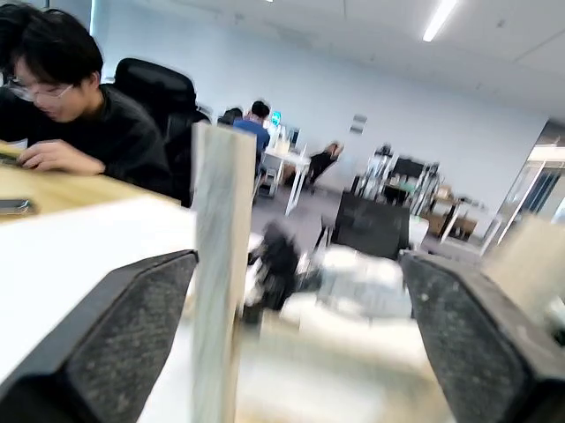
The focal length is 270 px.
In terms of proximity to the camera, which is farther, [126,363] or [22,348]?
[22,348]

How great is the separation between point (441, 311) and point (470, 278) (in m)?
0.011

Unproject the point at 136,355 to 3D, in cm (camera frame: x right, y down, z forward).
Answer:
(-3.5, 2.9, 6.2)

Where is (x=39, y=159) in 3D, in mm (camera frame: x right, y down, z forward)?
(-595, -170, 631)

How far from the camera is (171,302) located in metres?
0.079

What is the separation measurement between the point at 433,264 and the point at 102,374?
0.276 feet

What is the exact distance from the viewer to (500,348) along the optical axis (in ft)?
0.172

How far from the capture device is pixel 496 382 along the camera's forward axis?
52 mm

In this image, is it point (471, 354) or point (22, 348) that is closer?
point (471, 354)

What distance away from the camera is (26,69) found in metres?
0.587

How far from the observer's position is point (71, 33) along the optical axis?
0.606m

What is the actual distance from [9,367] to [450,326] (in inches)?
12.63

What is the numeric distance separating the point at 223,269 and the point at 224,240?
0.012m

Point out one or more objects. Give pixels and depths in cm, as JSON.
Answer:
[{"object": "leg", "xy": [216, 265], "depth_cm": 10.6}]

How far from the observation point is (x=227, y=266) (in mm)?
107

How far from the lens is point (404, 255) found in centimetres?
9.3

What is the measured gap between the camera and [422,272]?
81 millimetres

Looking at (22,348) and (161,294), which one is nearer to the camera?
(161,294)
